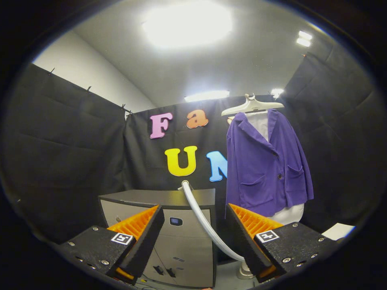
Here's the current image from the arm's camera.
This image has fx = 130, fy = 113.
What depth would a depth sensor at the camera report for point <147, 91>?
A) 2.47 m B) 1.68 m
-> A
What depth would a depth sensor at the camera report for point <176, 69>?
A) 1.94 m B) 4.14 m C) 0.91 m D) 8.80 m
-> A
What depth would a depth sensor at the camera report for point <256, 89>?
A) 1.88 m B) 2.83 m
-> B
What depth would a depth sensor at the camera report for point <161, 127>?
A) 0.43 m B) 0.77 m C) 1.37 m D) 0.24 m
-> C
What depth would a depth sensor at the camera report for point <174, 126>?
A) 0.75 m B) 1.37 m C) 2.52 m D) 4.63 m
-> B
